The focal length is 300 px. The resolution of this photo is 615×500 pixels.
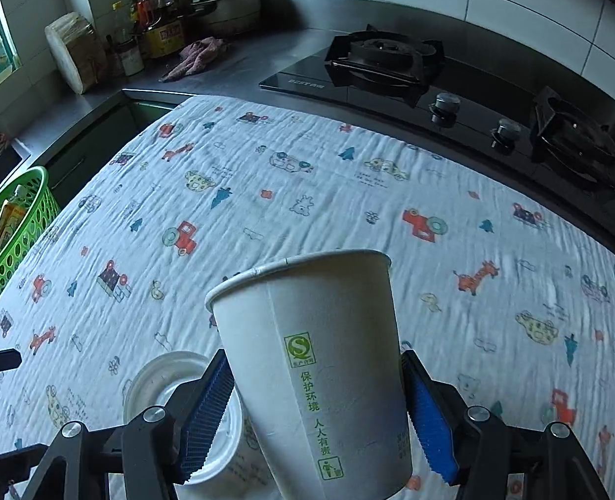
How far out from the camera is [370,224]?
275 mm

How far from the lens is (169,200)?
1.025 ft

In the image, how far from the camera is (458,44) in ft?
1.896

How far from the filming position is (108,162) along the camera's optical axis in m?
0.381

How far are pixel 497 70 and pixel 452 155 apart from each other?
49.1 cm

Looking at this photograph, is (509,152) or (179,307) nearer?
(179,307)

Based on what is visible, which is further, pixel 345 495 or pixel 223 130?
pixel 223 130

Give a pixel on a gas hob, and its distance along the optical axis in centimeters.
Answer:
(414, 70), 47.1 centimeters

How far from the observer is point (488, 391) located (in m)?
0.180

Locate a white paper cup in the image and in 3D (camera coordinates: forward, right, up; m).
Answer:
(314,371), at (0.080, 0.002, -0.034)

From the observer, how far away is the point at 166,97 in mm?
557

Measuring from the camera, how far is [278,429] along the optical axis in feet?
0.268

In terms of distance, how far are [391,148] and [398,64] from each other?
28.9 cm

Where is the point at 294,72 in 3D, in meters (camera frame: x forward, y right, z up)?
(0.519, -0.026, 0.346)

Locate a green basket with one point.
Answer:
(7, 232)

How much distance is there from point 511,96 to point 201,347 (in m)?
0.742

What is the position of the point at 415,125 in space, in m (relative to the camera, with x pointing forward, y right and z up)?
(0.397, 0.155, 0.184)

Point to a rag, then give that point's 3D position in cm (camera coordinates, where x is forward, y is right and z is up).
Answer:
(199,55), at (57.5, -25.2, 46.1)

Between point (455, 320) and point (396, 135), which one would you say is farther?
point (396, 135)

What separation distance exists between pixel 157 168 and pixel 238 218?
161 mm

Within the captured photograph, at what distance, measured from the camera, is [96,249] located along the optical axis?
281 millimetres
